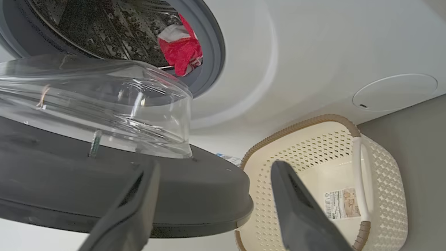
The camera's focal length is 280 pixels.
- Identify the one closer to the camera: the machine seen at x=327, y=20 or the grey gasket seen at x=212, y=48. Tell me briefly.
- Looks like the machine.
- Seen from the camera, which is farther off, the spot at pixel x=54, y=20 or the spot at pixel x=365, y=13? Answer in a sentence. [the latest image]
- The spot at pixel x=54, y=20 is the more distant one.
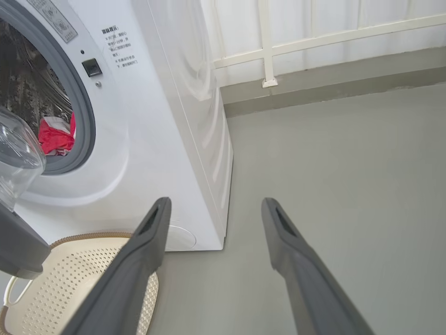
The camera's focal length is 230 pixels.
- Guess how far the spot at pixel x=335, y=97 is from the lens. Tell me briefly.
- 101.3 cm or so.
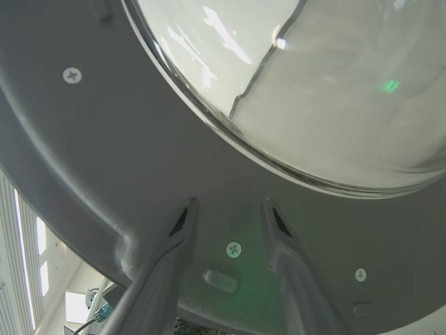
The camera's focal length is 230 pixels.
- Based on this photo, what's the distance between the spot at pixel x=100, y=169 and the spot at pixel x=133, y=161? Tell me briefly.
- Roughly 1.3 cm.
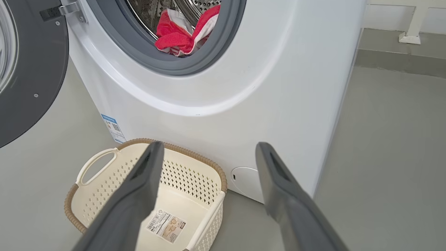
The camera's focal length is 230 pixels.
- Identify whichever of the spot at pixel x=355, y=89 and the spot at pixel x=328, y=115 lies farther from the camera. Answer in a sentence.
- It's the spot at pixel x=355, y=89.
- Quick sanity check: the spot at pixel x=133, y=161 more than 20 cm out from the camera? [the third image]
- nope
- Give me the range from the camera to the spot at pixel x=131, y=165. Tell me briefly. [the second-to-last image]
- About 8.7 cm from the camera.
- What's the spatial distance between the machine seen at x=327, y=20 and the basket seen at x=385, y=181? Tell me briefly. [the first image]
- Just about 24.6 cm.
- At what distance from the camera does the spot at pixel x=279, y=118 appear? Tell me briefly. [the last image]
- Depth: 35.5 cm.
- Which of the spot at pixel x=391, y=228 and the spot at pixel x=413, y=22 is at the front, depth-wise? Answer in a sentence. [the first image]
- The spot at pixel x=413, y=22 is closer.
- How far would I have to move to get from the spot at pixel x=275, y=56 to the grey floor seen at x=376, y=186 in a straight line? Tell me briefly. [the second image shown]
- Looks like 80.7 cm.
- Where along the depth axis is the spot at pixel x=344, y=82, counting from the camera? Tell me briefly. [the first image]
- Roughly 41.7 cm.
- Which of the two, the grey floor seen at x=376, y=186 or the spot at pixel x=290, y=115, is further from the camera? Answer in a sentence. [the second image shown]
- That would be the spot at pixel x=290, y=115.
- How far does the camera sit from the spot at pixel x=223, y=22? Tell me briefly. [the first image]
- 34.9 cm from the camera.
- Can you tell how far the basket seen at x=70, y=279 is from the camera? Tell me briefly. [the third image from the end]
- About 55.5 cm from the camera.
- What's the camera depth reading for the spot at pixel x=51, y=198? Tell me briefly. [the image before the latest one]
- Roughly 7.9 cm from the viewpoint.
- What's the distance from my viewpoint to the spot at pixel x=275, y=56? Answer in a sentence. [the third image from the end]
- It's about 114.8 cm away.
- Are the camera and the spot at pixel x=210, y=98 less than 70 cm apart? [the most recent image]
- yep
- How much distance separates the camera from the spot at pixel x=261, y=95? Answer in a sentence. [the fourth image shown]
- That's 34.4 cm.
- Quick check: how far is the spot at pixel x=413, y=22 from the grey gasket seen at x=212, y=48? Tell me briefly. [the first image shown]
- Just about 23.2 cm.
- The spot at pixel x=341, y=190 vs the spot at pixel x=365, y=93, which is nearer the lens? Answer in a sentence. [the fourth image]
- The spot at pixel x=341, y=190 is nearer the lens.
